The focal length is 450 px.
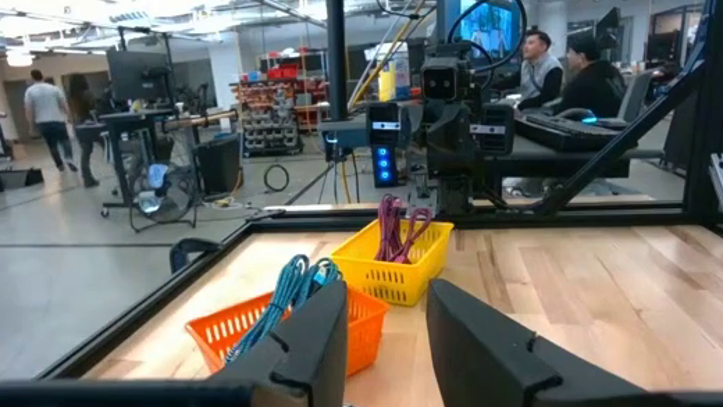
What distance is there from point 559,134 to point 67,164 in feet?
18.835

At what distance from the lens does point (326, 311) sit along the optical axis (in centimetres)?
8.4

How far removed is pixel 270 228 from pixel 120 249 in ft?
10.107

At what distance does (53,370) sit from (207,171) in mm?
3927

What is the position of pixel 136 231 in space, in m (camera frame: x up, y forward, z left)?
(-0.241, 3.812, 1.945)

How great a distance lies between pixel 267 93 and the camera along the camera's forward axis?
4844mm

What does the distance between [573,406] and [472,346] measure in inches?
1.07

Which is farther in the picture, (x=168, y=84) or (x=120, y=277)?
(x=168, y=84)

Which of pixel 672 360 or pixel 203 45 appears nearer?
pixel 672 360

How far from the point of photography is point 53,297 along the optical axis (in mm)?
2634

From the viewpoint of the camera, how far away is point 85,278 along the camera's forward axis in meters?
2.907

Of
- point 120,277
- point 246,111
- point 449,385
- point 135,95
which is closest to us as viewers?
point 449,385

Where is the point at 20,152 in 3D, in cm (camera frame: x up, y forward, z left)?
(64.1, 542.9, 424.8)

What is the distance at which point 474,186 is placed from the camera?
0.827 metres

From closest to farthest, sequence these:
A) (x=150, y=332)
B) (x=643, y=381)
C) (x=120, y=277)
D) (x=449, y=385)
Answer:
(x=449, y=385)
(x=643, y=381)
(x=150, y=332)
(x=120, y=277)

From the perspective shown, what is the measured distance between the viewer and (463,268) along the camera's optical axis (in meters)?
0.631

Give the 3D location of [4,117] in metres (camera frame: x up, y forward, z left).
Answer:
(1.039, 5.258, 4.295)

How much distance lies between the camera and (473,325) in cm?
7.9

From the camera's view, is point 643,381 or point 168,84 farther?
point 168,84

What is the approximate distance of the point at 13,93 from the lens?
5.373 m

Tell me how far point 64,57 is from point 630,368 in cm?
641.3

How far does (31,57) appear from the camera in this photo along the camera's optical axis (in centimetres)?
510.5

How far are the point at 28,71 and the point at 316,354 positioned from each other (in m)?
6.854
